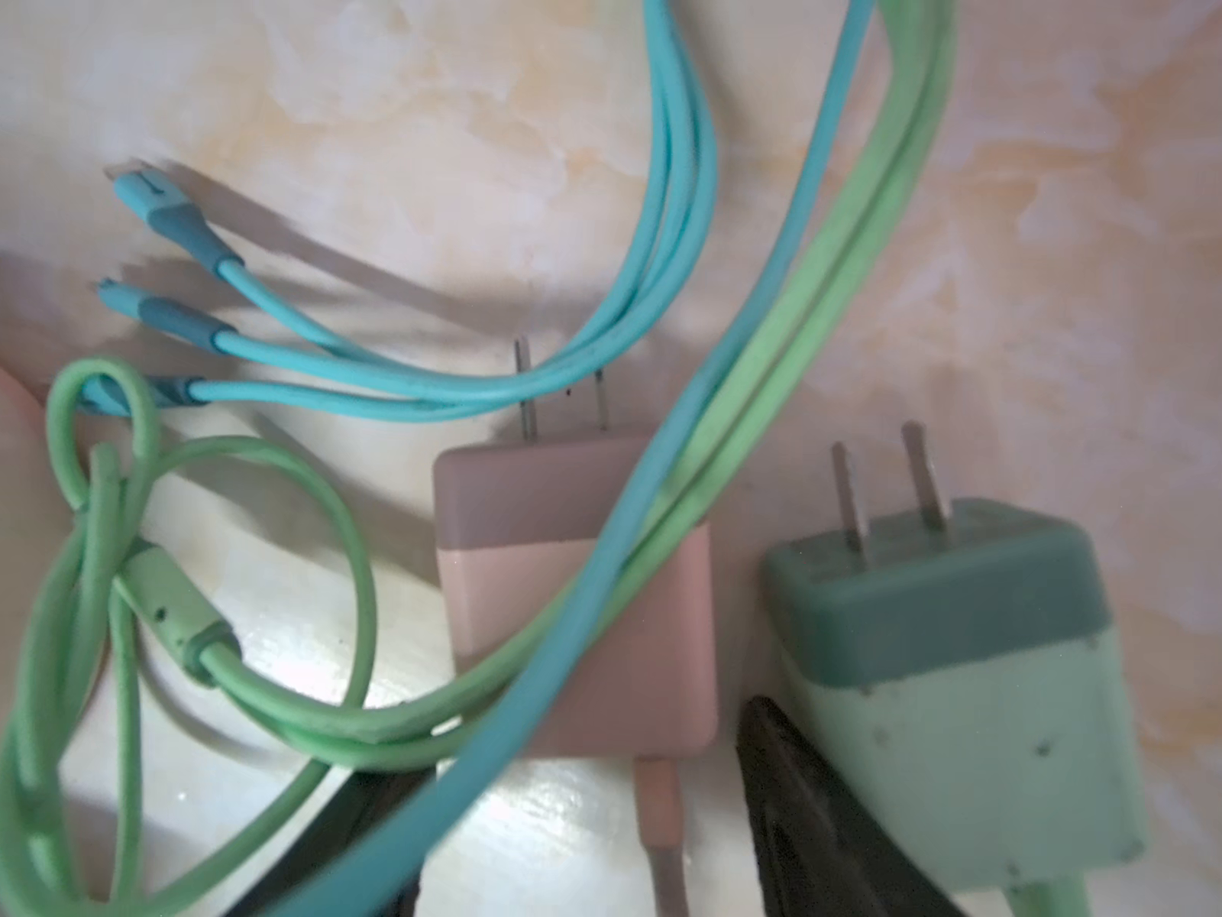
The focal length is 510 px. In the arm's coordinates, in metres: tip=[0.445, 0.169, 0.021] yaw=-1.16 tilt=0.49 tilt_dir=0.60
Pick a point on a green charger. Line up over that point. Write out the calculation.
Green charger: at (940, 613)
Spot straight below the gripper: (584, 707)
Error right in the picture: about 0.051 m
Error up in the picture: about 0.027 m
Picture right, in the arm's axes = (cos(yaw), sin(yaw)) = (cos(-1.16), sin(-1.16)) = (0.399, -0.917)
Picture up, in the arm's axes = (-sin(yaw), cos(yaw)) = (0.917, 0.399)
Move = error right * picture right + error up * picture up = 0.051 * (0.399, -0.917) + 0.027 * (0.917, 0.399) = (0.045, -0.036) m
New position = tip + move = (0.445, 0.169) + (0.045, -0.036) = (0.490, 0.133) m
Distance to move = sqrt(0.045^2 + (-0.036)^2) = 0.058 m
Lined up to begin with (within 0.02 m)? 0.058 >= 0.02, so no
